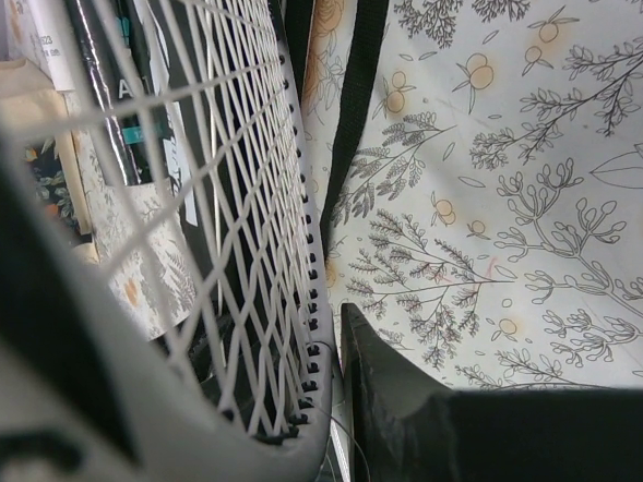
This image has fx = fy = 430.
Q: The surface at (439,131) — depth in cm? Leave out the unit.
A: 21
Q: Compute the depth of the surface at (537,184) in camera coordinates. Answer in cm. Leave out the unit.
A: 18
Q: What's the depth of the surface at (487,14) in this frame in cm? Leave out the unit.
A: 17
Q: Tell me if the surface at (389,229) is beyond 10 centimeters from the camera. (yes/no)
A: Yes.
Q: Please compute the straight-line distance between the surface at (389,229) and the surface at (64,152). Answer in cm. Leave out the unit.
A: 61
